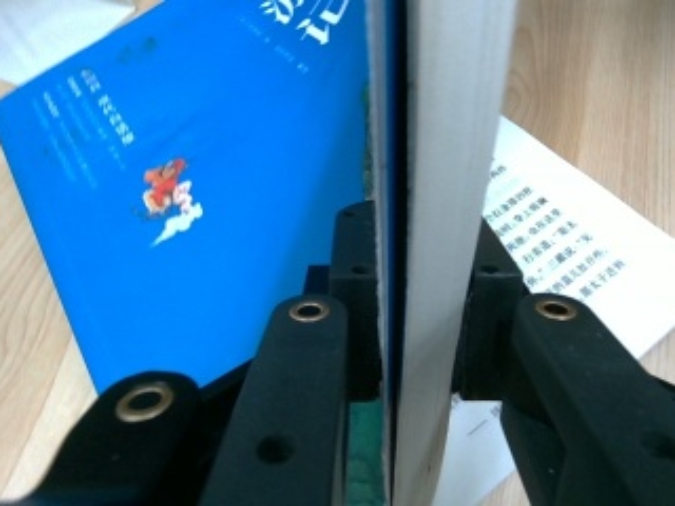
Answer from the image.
(1) Tell me the distance from the camera to the spot at x=574, y=64.
1: 105.5 centimeters
2: 230.7 centimeters
3: 48.3 centimeters
4: 22.1 centimeters
Solution: 4
(2) Quick sanity check: the spot at x=621, y=57 more than 50 centimeters out from the camera?
1: No
2: Yes
Solution: 1
(3) Do you think the spot at x=629, y=26 or the spot at x=570, y=264 is closer to the camera?
1: the spot at x=629, y=26
2: the spot at x=570, y=264
Solution: 2
(4) At what distance from the camera does the spot at x=144, y=416 appear?
1: 1.5 centimeters
2: 12.1 centimeters
3: 2.9 centimeters
4: 6.0 centimeters
Solution: 4
(5) The spot at x=530, y=471 — depth?
1: 2.4 centimeters
2: 4.1 centimeters
3: 7.0 centimeters
Solution: 3
(6) Checking: how far is the spot at x=570, y=264 from the spot at x=574, y=64?
1: 2.8 centimeters
2: 5.7 centimeters
3: 24.6 centimeters
4: 11.9 centimeters
Solution: 4
